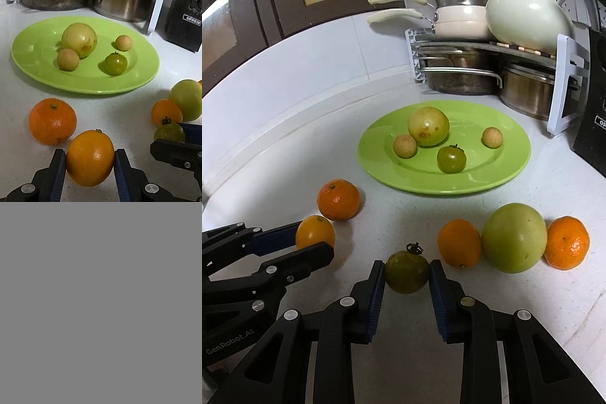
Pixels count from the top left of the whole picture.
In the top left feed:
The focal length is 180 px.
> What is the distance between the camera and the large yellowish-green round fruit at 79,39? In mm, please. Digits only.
227
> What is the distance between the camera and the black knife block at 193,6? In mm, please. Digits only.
295
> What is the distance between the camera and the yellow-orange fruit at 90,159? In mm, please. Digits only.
107
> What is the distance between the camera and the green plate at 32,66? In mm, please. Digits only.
213
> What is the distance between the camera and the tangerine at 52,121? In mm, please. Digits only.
145
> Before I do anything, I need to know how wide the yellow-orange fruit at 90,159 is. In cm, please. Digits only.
3.0
